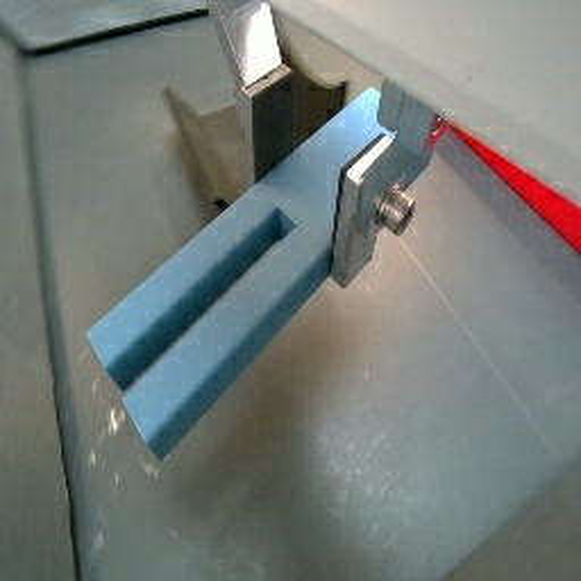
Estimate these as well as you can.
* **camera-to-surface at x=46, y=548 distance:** 16.1 centimeters.
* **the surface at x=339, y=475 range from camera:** 19.6 centimeters.
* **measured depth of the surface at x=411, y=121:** 10.3 centimeters.
